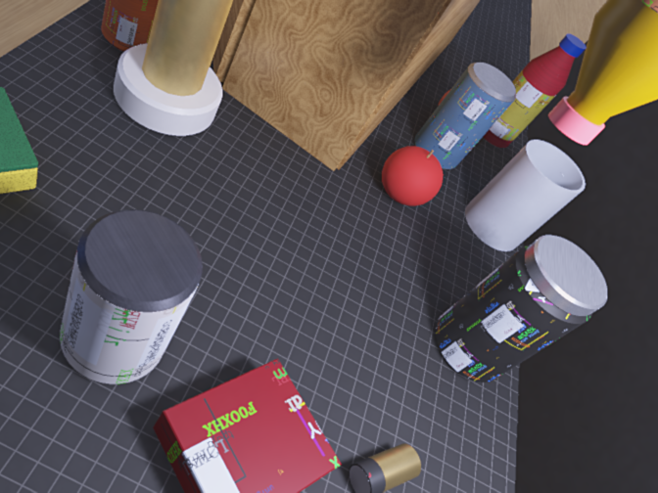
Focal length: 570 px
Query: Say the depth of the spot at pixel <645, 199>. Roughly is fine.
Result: 1009 mm.
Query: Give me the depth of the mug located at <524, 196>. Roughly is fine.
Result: 629 mm.
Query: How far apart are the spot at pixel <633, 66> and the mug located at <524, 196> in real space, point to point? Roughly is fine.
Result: 324 mm.
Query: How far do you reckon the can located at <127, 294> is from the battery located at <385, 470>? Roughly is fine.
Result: 230 mm.
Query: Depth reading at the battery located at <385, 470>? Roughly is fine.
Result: 415 mm.
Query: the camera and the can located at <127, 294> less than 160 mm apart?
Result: No.
